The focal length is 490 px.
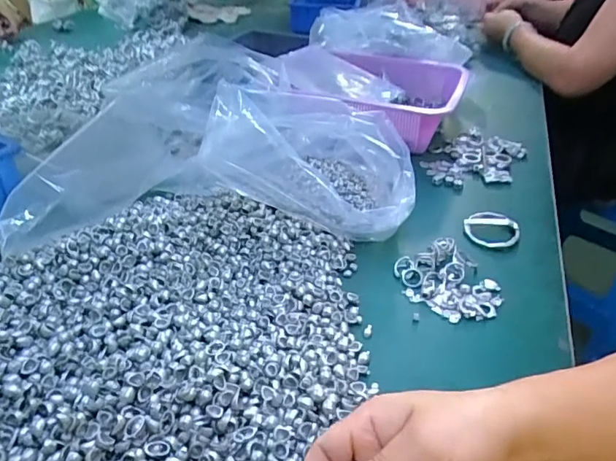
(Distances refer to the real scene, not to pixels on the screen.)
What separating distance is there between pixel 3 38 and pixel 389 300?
1.09 metres

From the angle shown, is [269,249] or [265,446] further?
[269,249]

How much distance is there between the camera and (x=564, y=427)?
27.4cm

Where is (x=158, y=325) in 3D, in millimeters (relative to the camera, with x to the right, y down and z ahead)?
(-121, 77, 395)

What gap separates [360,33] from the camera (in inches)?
29.69

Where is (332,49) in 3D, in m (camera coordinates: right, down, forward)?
(0.039, -0.291, 0.784)

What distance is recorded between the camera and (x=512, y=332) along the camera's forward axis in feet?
1.41

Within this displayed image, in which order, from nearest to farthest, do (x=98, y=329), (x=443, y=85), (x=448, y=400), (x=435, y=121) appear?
(x=448, y=400) < (x=98, y=329) < (x=435, y=121) < (x=443, y=85)

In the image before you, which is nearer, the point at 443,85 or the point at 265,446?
the point at 265,446

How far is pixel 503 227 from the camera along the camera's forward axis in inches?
21.02

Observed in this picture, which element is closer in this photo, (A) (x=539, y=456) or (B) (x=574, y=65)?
(A) (x=539, y=456)

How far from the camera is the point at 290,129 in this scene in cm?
54.9

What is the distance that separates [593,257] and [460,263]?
95.3 cm

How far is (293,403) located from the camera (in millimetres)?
358

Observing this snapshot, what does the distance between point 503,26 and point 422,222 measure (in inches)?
19.66

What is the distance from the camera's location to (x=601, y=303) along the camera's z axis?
117.2 centimetres

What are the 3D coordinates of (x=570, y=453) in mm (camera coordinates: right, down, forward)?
(148, 126, 274)

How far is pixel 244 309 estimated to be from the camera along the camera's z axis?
0.44 meters

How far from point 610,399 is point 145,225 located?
0.39 metres

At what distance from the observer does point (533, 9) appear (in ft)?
2.73

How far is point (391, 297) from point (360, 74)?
1.354 feet

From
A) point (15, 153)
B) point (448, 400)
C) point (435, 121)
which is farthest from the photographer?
point (435, 121)

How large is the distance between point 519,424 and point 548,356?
0.18 meters
